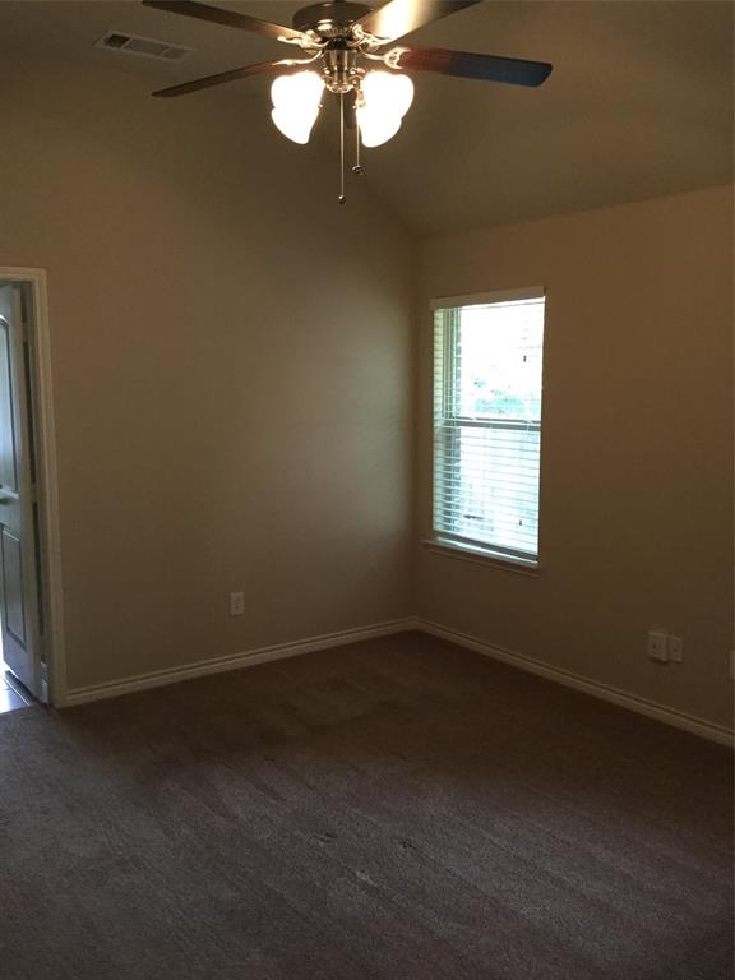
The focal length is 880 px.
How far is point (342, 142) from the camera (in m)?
2.667
